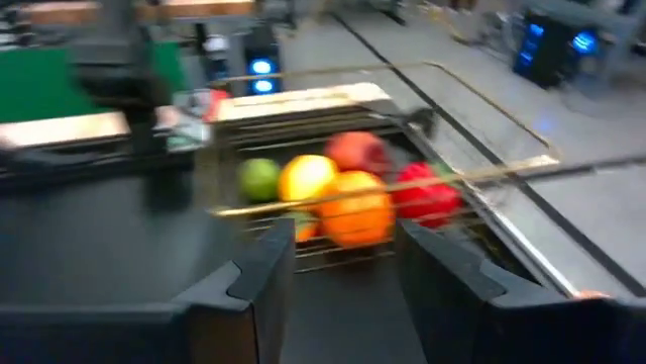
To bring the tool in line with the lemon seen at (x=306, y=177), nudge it left.
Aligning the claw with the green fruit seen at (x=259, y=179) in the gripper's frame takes 3.1 inches left and 2.8 inches down.
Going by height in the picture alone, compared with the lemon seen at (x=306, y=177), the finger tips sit lower.
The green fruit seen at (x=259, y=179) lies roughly 10.5 inches from the fingertips.
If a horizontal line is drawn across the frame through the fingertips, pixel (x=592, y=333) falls below it.
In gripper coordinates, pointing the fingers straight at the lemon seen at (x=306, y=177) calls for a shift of 1.0 inches left and 2.6 inches down.
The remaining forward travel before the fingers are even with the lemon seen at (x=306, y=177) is 9.1 inches.
